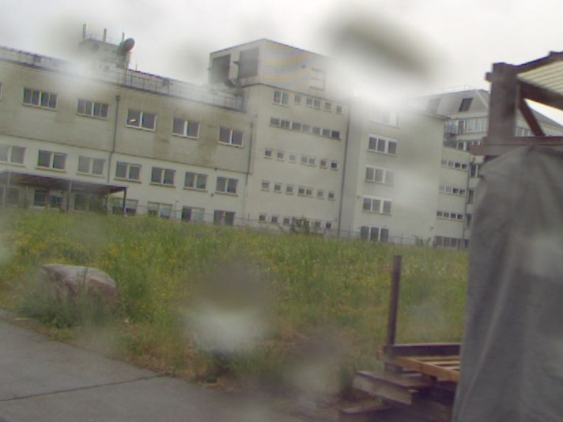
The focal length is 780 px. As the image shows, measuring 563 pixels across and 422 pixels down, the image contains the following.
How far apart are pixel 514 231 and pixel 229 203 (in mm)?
74844

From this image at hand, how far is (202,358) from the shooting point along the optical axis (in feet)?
22.6

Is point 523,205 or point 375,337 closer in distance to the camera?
point 523,205

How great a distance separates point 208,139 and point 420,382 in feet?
240

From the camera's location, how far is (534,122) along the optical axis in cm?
510

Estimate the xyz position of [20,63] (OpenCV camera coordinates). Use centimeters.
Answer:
(-2244, -1225, 7046)

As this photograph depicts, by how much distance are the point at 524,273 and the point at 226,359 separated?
2.75 metres

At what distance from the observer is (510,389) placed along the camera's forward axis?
4.71 meters

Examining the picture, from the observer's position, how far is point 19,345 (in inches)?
303

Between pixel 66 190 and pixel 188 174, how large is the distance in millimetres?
12076

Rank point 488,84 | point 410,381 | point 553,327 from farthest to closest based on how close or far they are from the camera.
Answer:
point 410,381 → point 488,84 → point 553,327

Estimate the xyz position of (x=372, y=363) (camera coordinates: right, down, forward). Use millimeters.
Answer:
(815, 1309, 6865)

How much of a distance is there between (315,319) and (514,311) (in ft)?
16.3

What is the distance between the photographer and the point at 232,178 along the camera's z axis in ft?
261

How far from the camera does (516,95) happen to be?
492 centimetres

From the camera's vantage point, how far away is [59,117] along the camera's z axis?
69.6m

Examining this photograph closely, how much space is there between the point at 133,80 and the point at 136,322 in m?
69.6

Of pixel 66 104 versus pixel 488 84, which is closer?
pixel 488 84

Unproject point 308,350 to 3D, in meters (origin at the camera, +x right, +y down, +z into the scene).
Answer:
(0.29, 1.37, 7.92)

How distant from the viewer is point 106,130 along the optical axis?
236ft

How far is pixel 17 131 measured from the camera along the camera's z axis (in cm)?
6769

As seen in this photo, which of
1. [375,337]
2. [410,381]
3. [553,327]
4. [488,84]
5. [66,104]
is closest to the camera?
[553,327]

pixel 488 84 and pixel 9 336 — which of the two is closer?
pixel 488 84
